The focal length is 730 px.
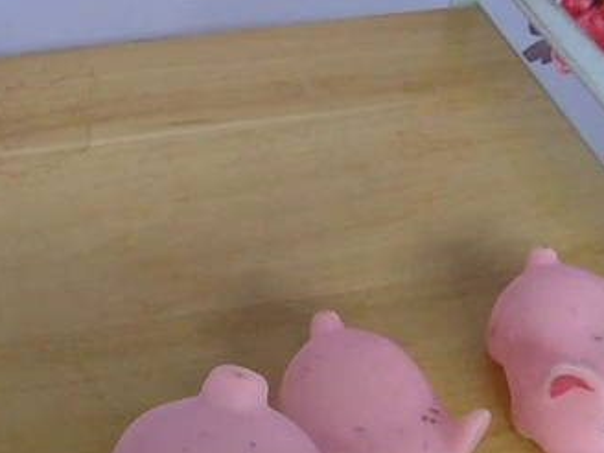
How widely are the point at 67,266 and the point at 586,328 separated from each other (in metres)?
0.123

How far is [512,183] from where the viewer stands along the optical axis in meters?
0.220

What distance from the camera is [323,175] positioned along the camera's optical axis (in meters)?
0.216

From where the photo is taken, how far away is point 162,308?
17.9cm

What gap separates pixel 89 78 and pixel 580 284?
0.164 metres

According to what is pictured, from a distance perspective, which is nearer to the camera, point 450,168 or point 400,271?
point 400,271

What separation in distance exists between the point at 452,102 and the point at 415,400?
0.427ft

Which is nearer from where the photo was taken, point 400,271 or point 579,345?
point 579,345

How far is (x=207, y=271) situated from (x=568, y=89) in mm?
468

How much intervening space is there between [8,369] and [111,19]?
1.066ft

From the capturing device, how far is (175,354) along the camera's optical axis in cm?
17.1

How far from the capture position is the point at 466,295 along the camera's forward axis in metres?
0.191

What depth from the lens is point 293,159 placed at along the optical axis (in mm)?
220

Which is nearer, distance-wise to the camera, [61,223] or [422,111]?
[61,223]

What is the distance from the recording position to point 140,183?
20.8 cm

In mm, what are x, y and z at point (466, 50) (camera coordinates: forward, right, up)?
(265, 57, 62)

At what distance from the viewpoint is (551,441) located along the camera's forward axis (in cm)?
15.2

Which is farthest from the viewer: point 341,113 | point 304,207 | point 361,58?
point 361,58

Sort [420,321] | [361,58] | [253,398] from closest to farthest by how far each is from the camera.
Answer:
[253,398]
[420,321]
[361,58]

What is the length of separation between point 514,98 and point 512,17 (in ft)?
0.979

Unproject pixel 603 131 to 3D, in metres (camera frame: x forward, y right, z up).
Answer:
(0.628, 0.242, 0.077)

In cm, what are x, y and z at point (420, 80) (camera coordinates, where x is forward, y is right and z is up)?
(25.1, 3.9, 4.9)

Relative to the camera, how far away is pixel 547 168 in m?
0.225
